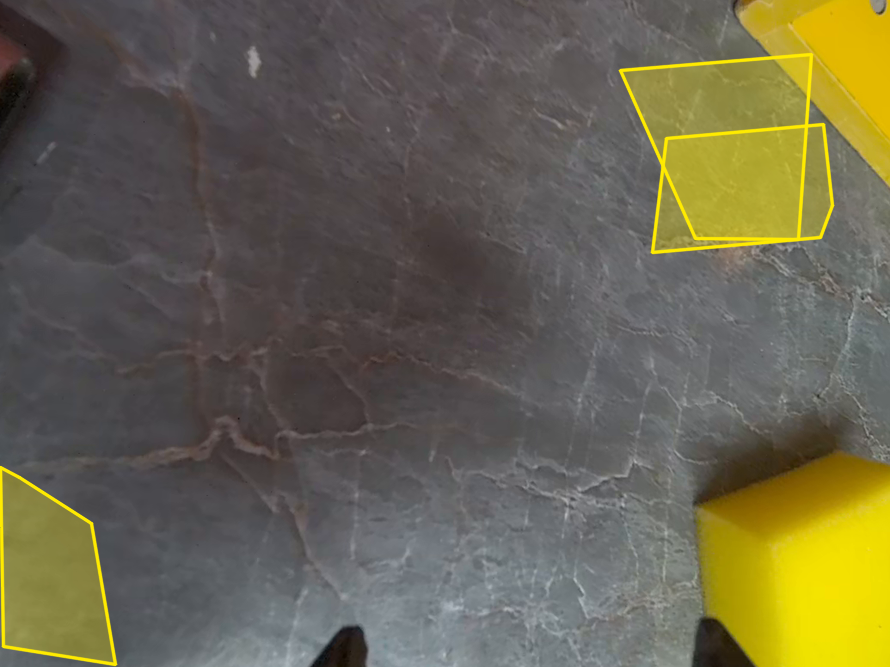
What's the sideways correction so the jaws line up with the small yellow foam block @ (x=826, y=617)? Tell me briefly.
About 3.3in to the right, I think.
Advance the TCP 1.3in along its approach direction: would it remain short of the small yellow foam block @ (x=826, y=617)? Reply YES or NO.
YES
